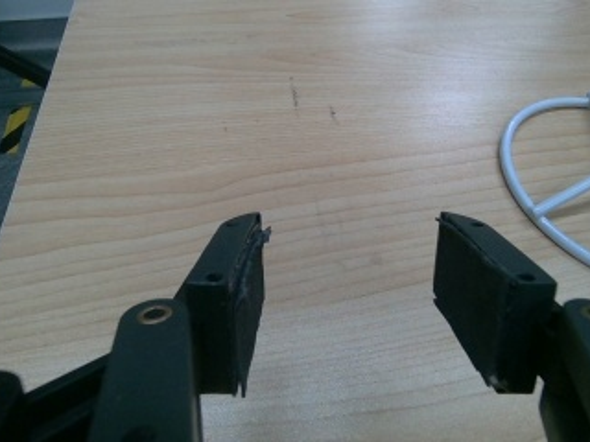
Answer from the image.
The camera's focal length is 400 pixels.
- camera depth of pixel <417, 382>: 0.147m
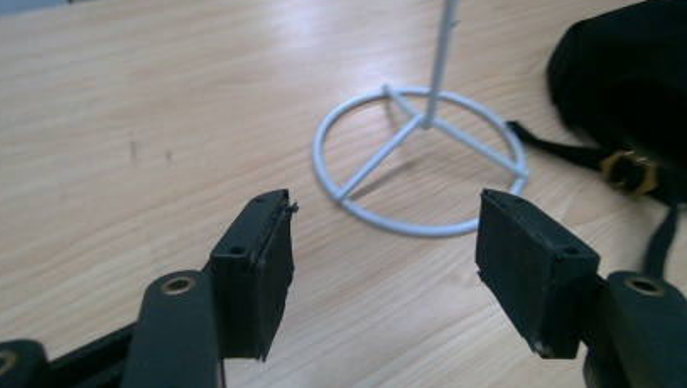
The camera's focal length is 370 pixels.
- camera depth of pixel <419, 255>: 0.193m
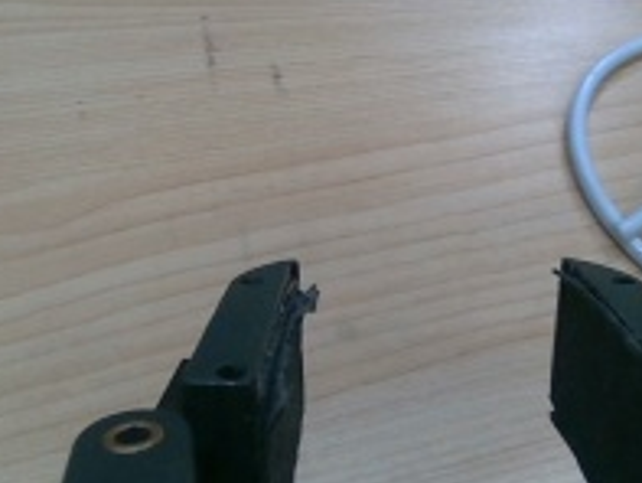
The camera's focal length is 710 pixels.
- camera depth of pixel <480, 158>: 0.218m
